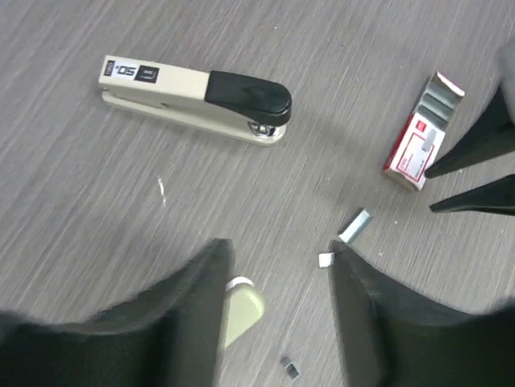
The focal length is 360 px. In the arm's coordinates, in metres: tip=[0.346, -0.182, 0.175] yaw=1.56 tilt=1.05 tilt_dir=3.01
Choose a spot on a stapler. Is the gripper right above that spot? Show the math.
Stapler: at (241, 107)
Going straight down, the gripper lands at: (239, 254)
Offset right in the picture ≈ -0.006 m
Offset up in the picture ≈ 0.106 m
Picture right, in the arm's axes = (cos(yaw), sin(yaw)) = (cos(1.56), sin(1.56)) = (0.011, 1.000)
Picture up, in the arm's axes = (-sin(yaw), cos(yaw)) = (-1.000, 0.011)
Move = offset right × picture right + offset up × picture up = -0.006 × (0.011, 1.000) + 0.106 × (-1.000, 0.011) = (-0.106, -0.005) m
Goal = tip + move = (0.346, -0.182) + (-0.106, -0.005) = (0.240, -0.187) m
Distance to move = √((-0.106)² + (-0.005)²) = 0.106 m
Lined up (within 0.02 m)? 0.106 ≥ 0.02, so no
